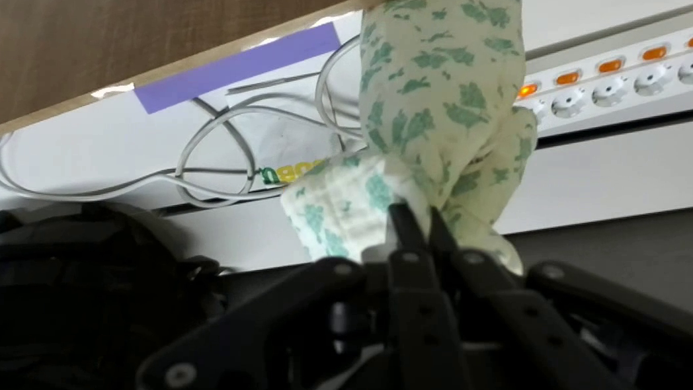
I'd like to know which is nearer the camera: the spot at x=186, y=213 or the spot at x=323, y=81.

The spot at x=323, y=81

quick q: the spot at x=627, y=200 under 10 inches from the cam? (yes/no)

No

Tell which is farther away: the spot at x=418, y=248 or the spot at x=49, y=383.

The spot at x=49, y=383

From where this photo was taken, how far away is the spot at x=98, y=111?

Approx. 24.4 inches

